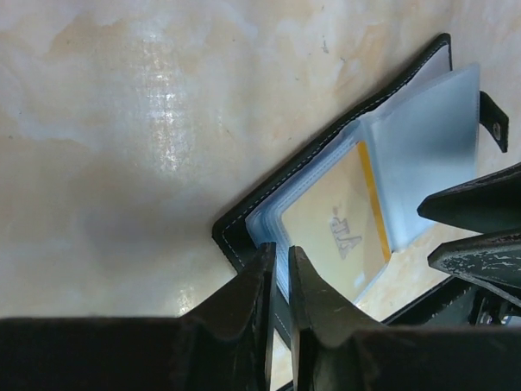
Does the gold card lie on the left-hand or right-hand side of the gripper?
right
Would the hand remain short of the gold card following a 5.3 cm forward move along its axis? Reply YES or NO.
NO
